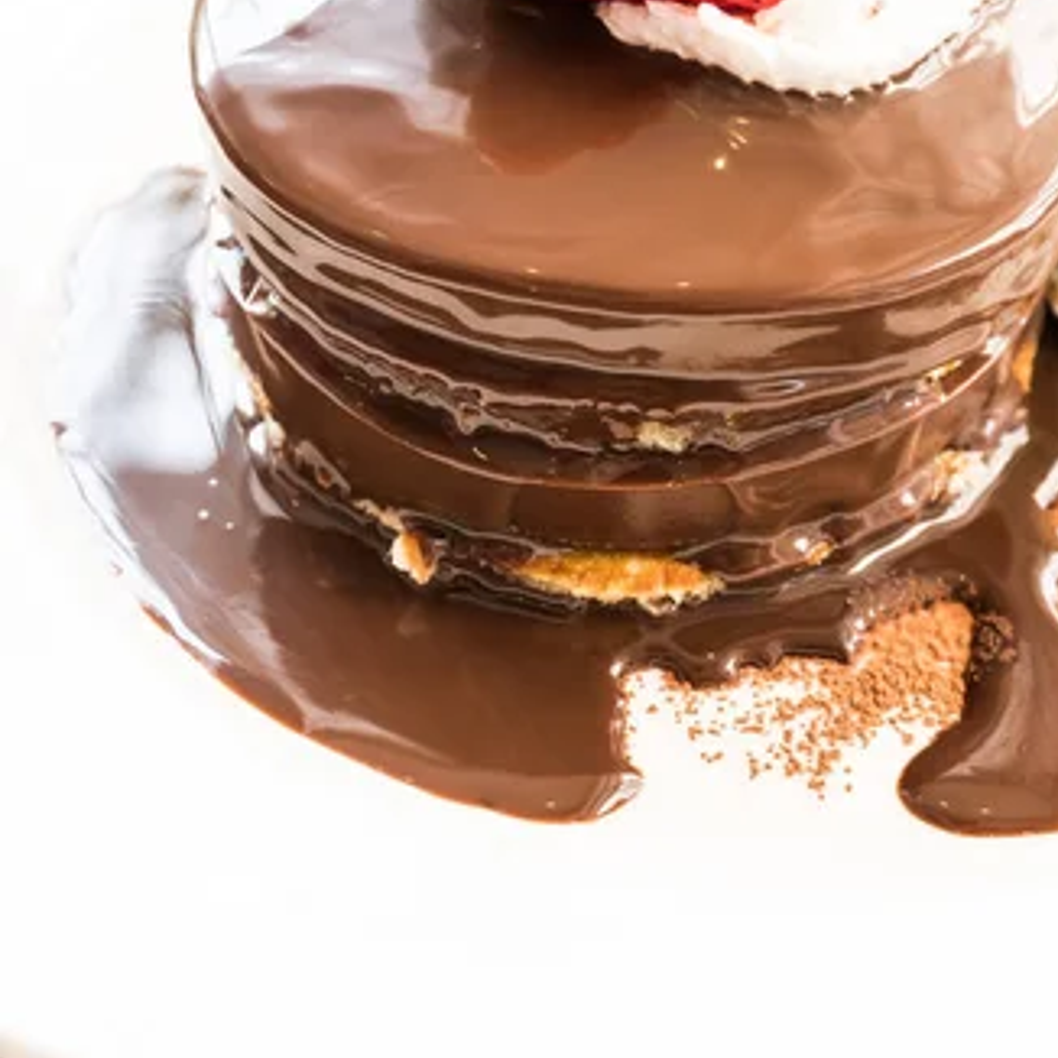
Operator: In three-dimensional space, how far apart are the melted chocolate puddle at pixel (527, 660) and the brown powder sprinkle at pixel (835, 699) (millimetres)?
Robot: about 30mm
